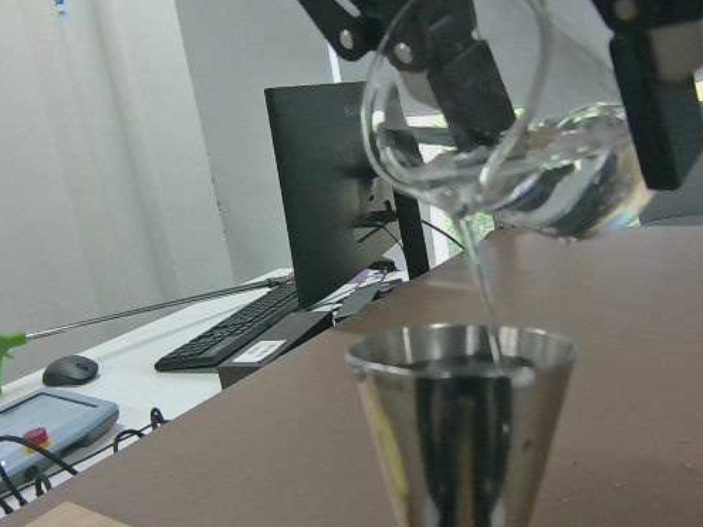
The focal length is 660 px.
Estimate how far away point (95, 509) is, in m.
0.574
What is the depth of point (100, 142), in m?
2.465
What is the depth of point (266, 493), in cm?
55.9
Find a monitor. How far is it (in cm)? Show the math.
Position in the image: (337, 205)
Endpoints: (319, 86), (350, 279)
Span in the image = √((350 - 319)² + (279 - 86)²) = 195 px
Physical span ≈ 31.4 cm
Depth = focal length · physical span / span in the image = 660 · 31.4 / 195 = 106.3 cm
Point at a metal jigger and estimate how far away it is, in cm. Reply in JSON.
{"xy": [460, 422], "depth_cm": 11.5}
